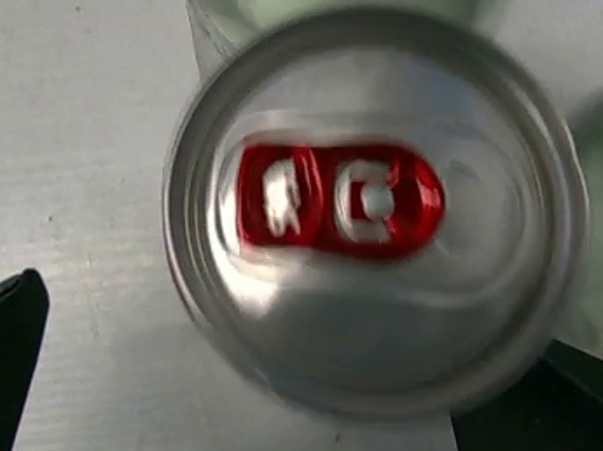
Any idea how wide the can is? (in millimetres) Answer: 50 millimeters
